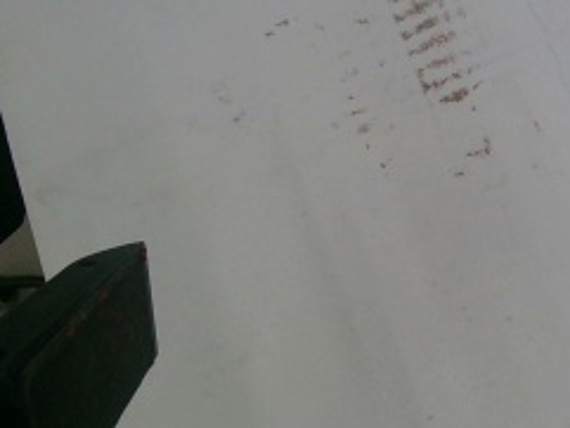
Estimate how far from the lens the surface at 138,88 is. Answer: 29.7 cm
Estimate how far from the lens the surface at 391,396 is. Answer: 25.6 cm
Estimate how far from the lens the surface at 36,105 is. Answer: 30.1 cm
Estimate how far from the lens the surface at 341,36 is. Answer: 29.2 cm
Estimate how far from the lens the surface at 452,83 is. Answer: 28.2 cm
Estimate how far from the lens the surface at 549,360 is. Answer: 25.2 cm
